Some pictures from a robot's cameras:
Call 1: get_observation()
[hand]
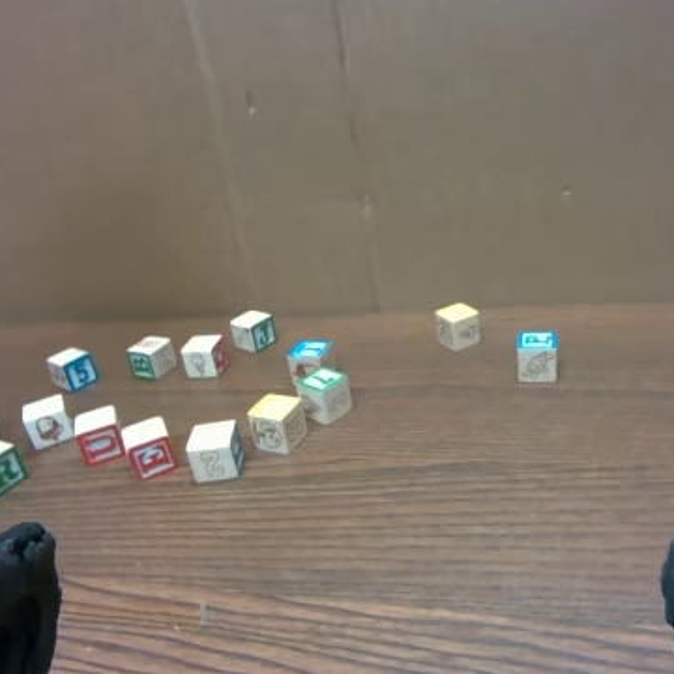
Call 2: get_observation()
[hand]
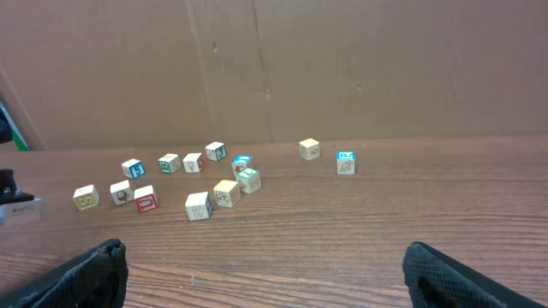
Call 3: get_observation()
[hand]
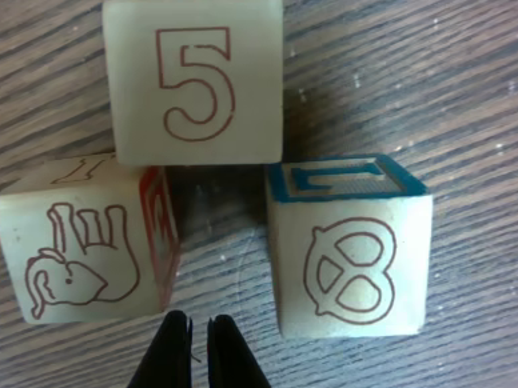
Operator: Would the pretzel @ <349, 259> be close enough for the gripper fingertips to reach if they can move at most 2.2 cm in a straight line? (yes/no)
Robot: No.
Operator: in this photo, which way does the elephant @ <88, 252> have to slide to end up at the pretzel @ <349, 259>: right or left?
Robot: Right.
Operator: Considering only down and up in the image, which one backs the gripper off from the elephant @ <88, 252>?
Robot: Down.
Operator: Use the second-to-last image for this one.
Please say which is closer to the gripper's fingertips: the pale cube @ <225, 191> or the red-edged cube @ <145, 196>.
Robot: The pale cube.
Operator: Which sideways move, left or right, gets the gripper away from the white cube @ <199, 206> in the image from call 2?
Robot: Right.
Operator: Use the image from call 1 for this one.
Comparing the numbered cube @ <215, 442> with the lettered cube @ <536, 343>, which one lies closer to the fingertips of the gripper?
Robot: The numbered cube.
